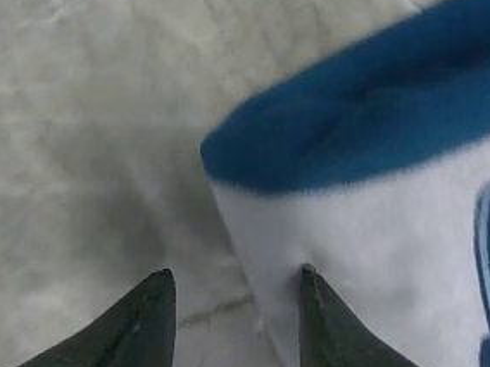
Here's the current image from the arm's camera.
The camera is 0.134 meters above the table.
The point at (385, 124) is 0.028 meters above the table.
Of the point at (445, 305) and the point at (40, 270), the point at (445, 305) is higher.
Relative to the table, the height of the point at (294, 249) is 0.022 meters.
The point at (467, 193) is 0.033 meters above the table.
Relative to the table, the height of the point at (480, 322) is 0.033 meters.
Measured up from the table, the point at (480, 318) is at 0.033 meters.
